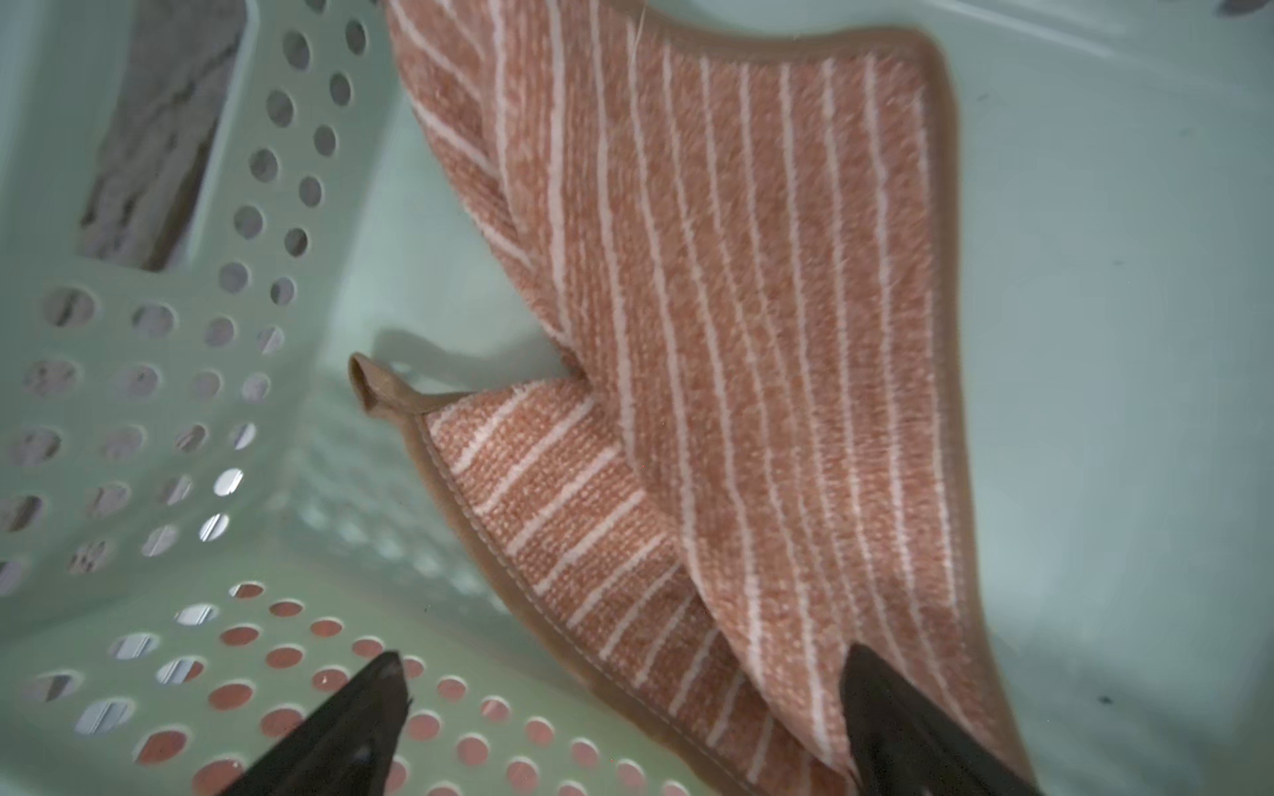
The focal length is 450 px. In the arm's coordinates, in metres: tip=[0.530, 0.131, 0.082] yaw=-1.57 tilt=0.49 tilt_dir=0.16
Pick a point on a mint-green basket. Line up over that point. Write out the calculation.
Mint-green basket: at (173, 426)
Spot straight below the gripper: (641, 576)
Error right in the image ~ -0.130 m
Error up in the image ~ 0.046 m
Image right, in the arm's axes = (cos(yaw), sin(yaw)) = (cos(-1.57), sin(-1.57)) = (0.001, -1.000)
Image up, in the arm's axes = (-sin(yaw), cos(yaw)) = (1.000, 0.001)
Move = error right * image right + error up * image up = -0.130 * (0.001, -1.000) + 0.046 * (1.000, 0.001) = (0.046, 0.130) m
Target = tip + move = (0.530, 0.131) + (0.046, 0.130) = (0.576, 0.261) m
Length of the move = sqrt(0.046**2 + 0.130**2) = 0.138 m
Lined up already (within 0.02 m)? 0.138 >= 0.02, so no
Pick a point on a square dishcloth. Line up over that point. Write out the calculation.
Square dishcloth: at (722, 309)
Spot straight below the gripper: (641, 576)
Error right in the image ~ 0.026 m
Error up in the image ~ 0.079 m
Image right, in the arm's axes = (cos(yaw), sin(yaw)) = (cos(-1.57), sin(-1.57)) = (0.001, -1.000)
Image up, in the arm's axes = (-sin(yaw), cos(yaw)) = (1.000, 0.001)
Move = error right * image right + error up * image up = 0.026 * (0.001, -1.000) + 0.079 * (1.000, 0.001) = (0.079, -0.026) m
Target = tip + move = (0.530, 0.131) + (0.079, -0.026) = (0.609, 0.105) m
Length of the move = sqrt(0.079**2 + (-0.026)**2) = 0.083 m
Lined up already (within 0.02 m)? 0.083 >= 0.02, so no
